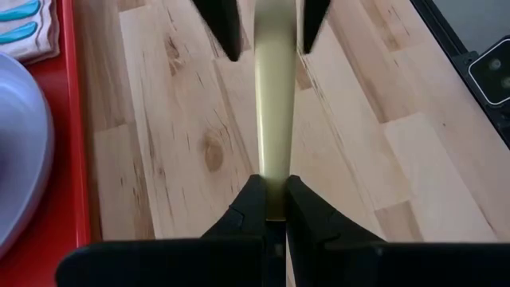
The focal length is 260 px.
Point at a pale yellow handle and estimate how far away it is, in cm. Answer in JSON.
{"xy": [273, 112], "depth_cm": 10.2}
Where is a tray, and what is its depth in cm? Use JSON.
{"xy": [57, 231], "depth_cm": 22.1}
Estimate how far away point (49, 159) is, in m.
0.211
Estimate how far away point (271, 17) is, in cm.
10.0
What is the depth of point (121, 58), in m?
0.278
